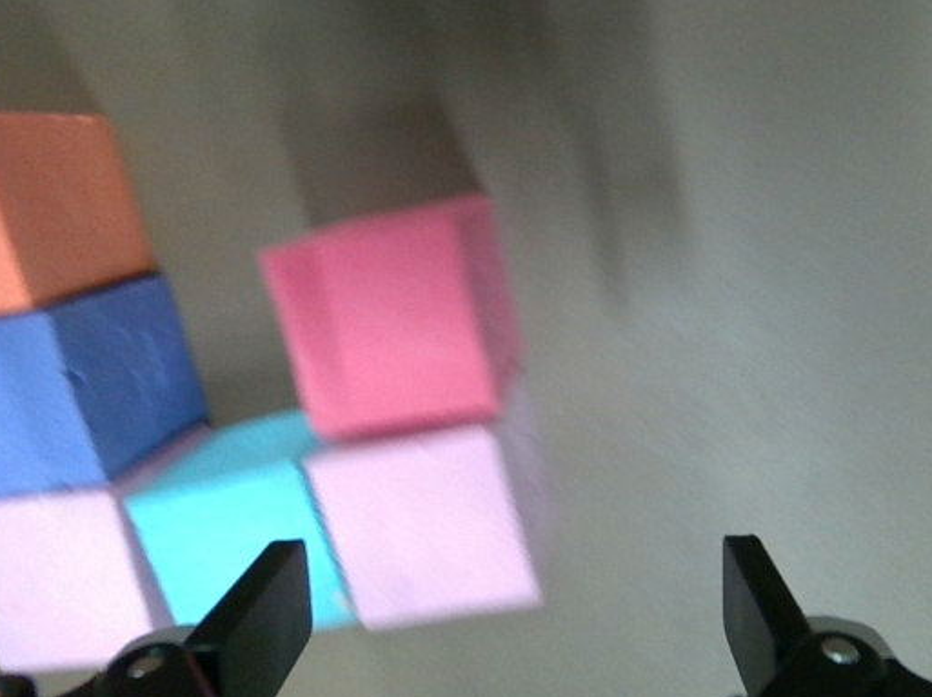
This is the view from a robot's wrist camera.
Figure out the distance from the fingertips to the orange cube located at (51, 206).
188 mm
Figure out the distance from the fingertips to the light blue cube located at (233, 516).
113 mm
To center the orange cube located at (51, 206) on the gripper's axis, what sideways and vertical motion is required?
left: 154 mm and up: 79 mm
